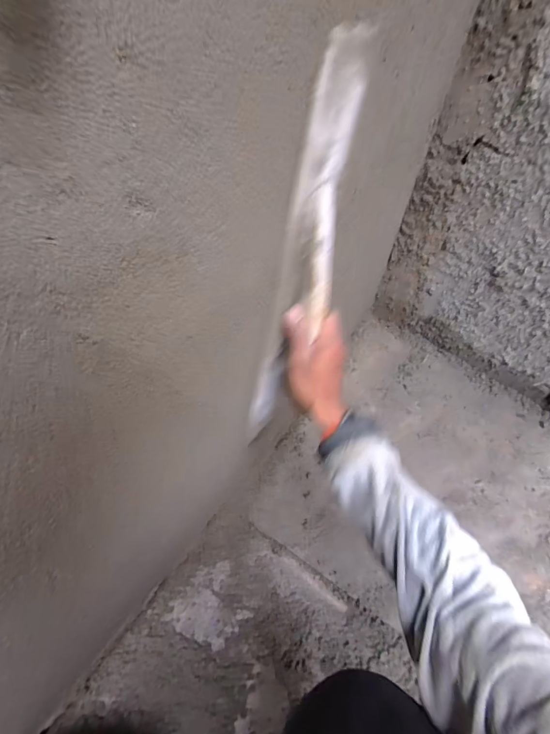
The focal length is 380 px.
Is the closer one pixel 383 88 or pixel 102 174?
pixel 102 174

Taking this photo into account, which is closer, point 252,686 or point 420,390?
point 252,686

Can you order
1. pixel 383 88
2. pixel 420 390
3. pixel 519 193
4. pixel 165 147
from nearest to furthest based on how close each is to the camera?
1. pixel 165 147
2. pixel 383 88
3. pixel 519 193
4. pixel 420 390

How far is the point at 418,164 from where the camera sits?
0.63m

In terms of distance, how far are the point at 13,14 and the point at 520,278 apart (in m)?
0.77

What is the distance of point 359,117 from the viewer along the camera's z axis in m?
0.35

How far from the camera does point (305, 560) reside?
27.37 inches

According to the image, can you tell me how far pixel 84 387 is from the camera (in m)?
0.25

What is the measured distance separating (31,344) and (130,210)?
0.09 m

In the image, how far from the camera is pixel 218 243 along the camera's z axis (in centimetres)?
28.2

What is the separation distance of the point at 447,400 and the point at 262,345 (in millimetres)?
592

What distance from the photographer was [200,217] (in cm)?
25.2

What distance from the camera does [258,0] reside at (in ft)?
0.66

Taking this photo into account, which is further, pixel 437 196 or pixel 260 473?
pixel 260 473

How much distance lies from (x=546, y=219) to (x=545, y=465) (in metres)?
0.51

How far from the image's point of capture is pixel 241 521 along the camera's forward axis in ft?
2.33

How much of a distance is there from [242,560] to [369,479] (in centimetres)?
40.4

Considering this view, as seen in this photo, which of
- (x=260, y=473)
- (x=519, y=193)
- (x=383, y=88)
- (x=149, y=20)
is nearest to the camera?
(x=149, y=20)

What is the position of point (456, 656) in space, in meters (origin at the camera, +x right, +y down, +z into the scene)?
(0.138, 0.219, 0.291)

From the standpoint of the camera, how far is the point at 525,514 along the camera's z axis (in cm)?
75.1

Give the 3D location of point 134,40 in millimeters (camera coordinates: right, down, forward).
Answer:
(-59, -137, 162)

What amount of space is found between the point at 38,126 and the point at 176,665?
712mm

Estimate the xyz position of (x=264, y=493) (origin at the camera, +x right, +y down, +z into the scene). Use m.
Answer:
(-0.020, 0.246, 0.749)
